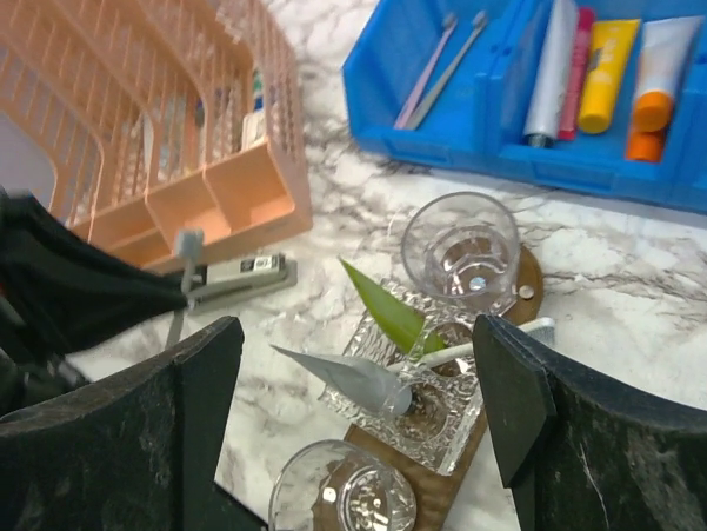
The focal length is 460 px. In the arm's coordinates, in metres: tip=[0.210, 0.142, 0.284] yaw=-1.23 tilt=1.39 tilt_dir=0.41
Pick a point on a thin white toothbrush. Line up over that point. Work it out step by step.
Thin white toothbrush: at (435, 358)
Going straight down, the gripper lands at: (464, 413)
Error right in the picture ≈ -0.016 m
Error up in the picture ≈ 0.039 m
Picture right, in the arm's axes = (cos(yaw), sin(yaw)) = (cos(-1.23), sin(-1.23)) = (0.334, -0.942)
Picture up, in the arm's axes = (-sin(yaw), cos(yaw)) = (0.942, 0.334)
Move = error right × picture right + error up × picture up = -0.016 × (0.334, -0.942) + 0.039 × (0.942, 0.334) = (0.031, 0.028) m
Target = tip + move = (0.210, 0.142) + (0.031, 0.028) = (0.241, 0.170) m
Distance to move = √(0.031² + 0.028²) = 0.042 m
Already lined up (within 0.02 m)? 0.042 ≥ 0.02, so no
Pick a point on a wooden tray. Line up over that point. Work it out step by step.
Wooden tray: at (435, 490)
Going straight down, the gripper lands at: (464, 413)
Error right in the picture ≈ -0.042 m
Error up in the picture ≈ -0.039 m
Picture right, in the arm's axes = (cos(yaw), sin(yaw)) = (cos(-1.23), sin(-1.23)) = (0.334, -0.942)
Picture up, in the arm's axes = (-sin(yaw), cos(yaw)) = (0.942, 0.334)
Move = error right × picture right + error up × picture up = -0.042 × (0.334, -0.942) + (-0.039) × (0.942, 0.334) = (-0.051, 0.027) m
Target = tip + move = (0.210, 0.142) + (-0.051, 0.027) = (0.159, 0.169) m
Distance to move = √((-0.051)² + 0.027²) = 0.058 m
Already lined up (within 0.02 m)? 0.058 ≥ 0.02, so no
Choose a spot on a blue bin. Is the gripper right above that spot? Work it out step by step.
Blue bin: at (495, 101)
Going straight down, the gripper lands at: (464, 413)
Error right in the picture ≈ 0.053 m
Error up in the picture ≈ 0.251 m
Picture right, in the arm's axes = (cos(yaw), sin(yaw)) = (cos(-1.23), sin(-1.23)) = (0.334, -0.942)
Picture up, in the arm's axes = (-sin(yaw), cos(yaw)) = (0.942, 0.334)
Move = error right × picture right + error up × picture up = 0.053 × (0.334, -0.942) + 0.251 × (0.942, 0.334) = (0.254, 0.034) m
Target = tip + move = (0.210, 0.142) + (0.254, 0.034) = (0.464, 0.176) m
Distance to move = √(0.254² + 0.034²) = 0.256 m
Lined up (within 0.02 m)? 0.256 ≥ 0.02, so no
